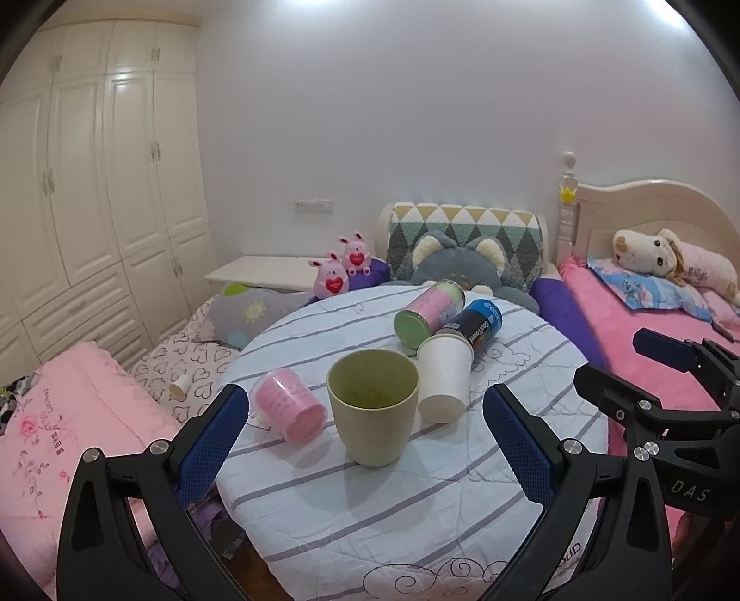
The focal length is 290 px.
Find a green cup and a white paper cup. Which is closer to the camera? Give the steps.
Green cup: pixel (373, 384), depth ≈ 26.7 cm
White paper cup: pixel (445, 355), depth ≈ 30.9 cm
Depths: 26.7 < 30.9
Closer: green cup
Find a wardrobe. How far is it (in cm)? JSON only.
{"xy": [132, 211], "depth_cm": 124.4}
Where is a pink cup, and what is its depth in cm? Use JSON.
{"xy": [278, 395], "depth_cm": 27.3}
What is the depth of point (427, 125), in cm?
107.4
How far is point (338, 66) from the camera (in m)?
1.053
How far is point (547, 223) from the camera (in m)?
1.059
